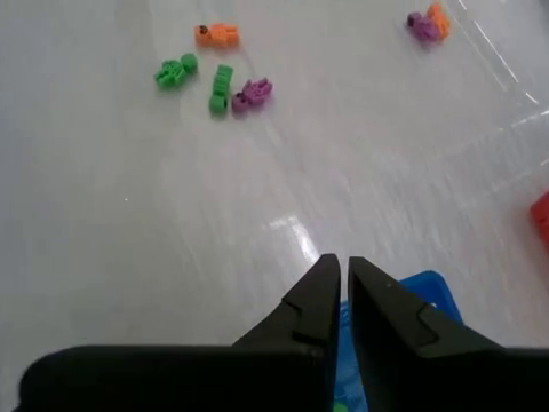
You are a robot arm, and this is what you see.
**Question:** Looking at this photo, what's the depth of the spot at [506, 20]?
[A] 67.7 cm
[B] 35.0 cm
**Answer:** [B] 35.0 cm

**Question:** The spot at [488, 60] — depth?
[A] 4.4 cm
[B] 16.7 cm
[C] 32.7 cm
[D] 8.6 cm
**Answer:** [C] 32.7 cm

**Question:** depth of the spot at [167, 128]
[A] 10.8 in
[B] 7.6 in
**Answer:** [A] 10.8 in

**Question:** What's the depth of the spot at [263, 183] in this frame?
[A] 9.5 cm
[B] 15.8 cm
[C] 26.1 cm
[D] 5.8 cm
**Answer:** [C] 26.1 cm

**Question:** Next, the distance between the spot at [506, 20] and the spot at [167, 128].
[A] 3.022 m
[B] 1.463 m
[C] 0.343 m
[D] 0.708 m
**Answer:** [C] 0.343 m

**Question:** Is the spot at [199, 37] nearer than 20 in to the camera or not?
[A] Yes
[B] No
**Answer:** [A] Yes

